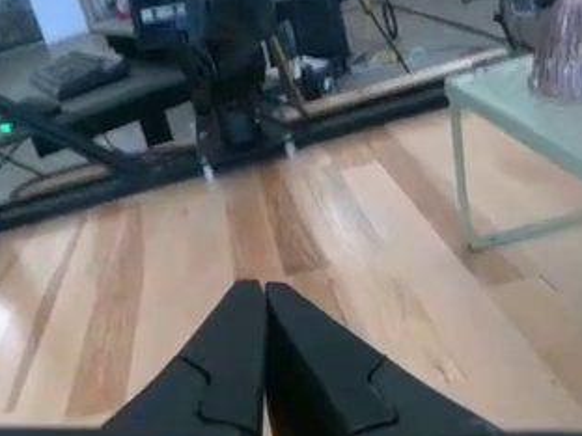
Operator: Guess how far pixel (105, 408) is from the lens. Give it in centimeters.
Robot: 41.3 centimeters from the camera.
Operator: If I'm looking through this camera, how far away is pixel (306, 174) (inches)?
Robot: Around 27.4 inches.
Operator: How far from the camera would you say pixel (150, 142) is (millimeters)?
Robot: Roughly 1070 millimeters from the viewpoint.
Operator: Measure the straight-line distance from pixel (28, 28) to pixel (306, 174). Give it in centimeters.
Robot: My estimate is 369.3 centimeters.
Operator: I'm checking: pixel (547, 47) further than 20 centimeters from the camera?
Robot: Yes
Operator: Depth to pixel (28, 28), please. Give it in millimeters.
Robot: Depth: 3740 millimeters.
